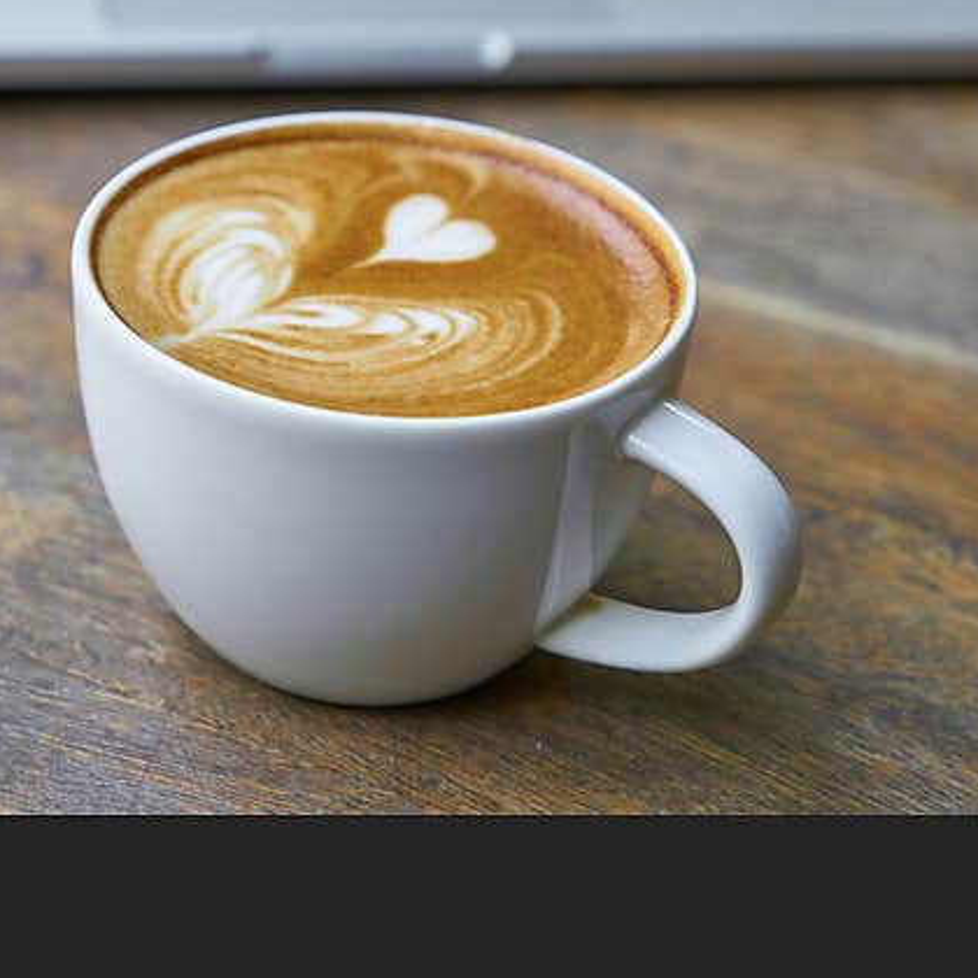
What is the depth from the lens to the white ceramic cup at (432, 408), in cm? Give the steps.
Edges: (103, 494), (788, 494)
Actual size parallel to the image plane: about 12.0 cm
Apparent size = 788 - 103 = 685 px
Focal length: about 2230 px
Distance = focal length * actual size / apparent size = 2230 * 12.0 / 685 = 39.1 cm
